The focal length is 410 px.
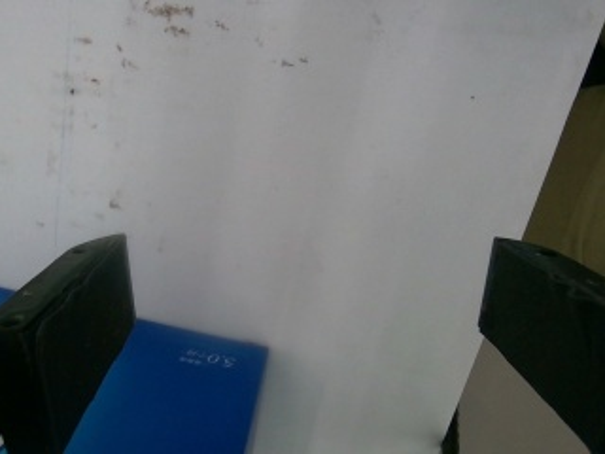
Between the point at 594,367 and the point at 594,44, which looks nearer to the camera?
the point at 594,367

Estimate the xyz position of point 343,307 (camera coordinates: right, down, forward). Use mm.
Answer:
(26, 53, 277)

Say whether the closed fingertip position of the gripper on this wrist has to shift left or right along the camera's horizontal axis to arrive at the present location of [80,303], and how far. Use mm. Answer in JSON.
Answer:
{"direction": "left", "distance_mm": 39}

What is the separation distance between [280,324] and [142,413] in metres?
0.11

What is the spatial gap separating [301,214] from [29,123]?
18.8cm

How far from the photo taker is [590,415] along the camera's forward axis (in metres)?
0.07

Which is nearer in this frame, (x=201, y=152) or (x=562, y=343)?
(x=562, y=343)

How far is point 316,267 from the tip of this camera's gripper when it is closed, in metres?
0.16

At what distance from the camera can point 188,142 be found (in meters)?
0.25

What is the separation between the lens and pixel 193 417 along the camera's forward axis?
209mm

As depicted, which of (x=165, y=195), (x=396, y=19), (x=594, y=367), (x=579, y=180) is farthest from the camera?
(x=579, y=180)

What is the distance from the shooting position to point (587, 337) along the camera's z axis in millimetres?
69

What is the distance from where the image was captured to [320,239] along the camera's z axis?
266 millimetres

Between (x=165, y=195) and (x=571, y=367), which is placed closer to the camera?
(x=571, y=367)

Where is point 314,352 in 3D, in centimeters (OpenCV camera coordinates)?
(0.8, 8.7, 28.5)

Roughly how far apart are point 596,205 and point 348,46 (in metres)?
0.24

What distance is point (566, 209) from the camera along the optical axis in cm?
34.7

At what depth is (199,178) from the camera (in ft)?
0.85

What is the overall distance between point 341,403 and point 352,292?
8.5 centimetres

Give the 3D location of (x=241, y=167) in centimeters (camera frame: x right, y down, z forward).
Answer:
(-3.9, -3.7, 25.6)

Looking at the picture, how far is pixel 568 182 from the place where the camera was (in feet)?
1.14

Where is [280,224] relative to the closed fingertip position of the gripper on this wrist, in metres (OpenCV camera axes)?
(-0.014, -0.009, 0.150)

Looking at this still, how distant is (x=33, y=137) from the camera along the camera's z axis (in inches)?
10.04

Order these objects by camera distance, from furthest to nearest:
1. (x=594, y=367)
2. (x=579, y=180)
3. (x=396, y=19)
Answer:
1. (x=579, y=180)
2. (x=396, y=19)
3. (x=594, y=367)

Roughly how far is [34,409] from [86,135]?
0.23 meters

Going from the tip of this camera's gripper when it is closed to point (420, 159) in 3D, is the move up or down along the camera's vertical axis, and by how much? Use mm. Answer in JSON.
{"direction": "up", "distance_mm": 48}
